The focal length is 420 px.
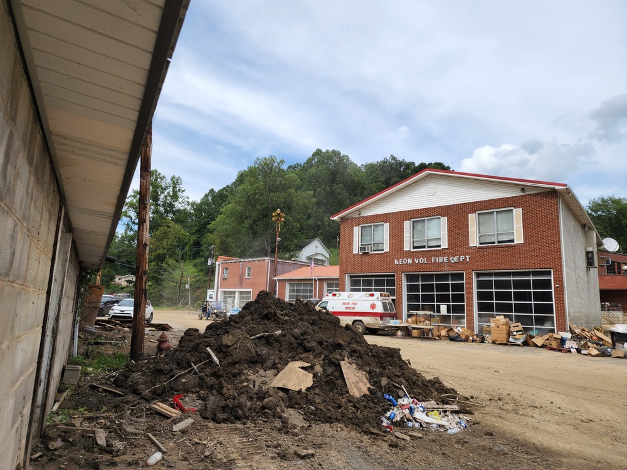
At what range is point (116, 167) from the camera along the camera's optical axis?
3.83 m

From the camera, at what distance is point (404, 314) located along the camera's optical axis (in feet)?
82.1

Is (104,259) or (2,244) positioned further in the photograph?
(104,259)

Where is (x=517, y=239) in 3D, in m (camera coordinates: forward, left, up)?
(21.31, -10.33, -0.24)

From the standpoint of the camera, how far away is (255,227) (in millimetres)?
63219

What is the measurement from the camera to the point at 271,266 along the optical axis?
42312mm

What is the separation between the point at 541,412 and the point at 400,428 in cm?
288

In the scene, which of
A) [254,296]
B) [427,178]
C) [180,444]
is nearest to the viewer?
[180,444]

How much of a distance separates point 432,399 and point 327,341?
228 centimetres

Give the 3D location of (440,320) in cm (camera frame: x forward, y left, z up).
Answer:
(2356, -711, -479)

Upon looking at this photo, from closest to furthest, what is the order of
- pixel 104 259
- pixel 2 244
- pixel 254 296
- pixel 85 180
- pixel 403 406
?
pixel 2 244
pixel 85 180
pixel 403 406
pixel 104 259
pixel 254 296

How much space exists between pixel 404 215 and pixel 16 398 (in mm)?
24122

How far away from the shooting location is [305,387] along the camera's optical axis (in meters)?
6.75

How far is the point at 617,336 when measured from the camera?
1722 centimetres

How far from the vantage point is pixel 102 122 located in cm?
294

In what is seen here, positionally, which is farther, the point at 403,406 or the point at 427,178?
the point at 427,178

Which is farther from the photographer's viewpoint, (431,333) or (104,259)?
(431,333)

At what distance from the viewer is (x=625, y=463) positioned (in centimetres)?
497

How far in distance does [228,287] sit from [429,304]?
88.1 ft

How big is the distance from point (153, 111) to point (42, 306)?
8.21 feet

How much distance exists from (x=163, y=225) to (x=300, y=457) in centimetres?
6645

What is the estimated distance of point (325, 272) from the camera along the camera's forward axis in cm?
3619

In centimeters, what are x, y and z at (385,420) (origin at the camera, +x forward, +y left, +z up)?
(620, -106, -273)
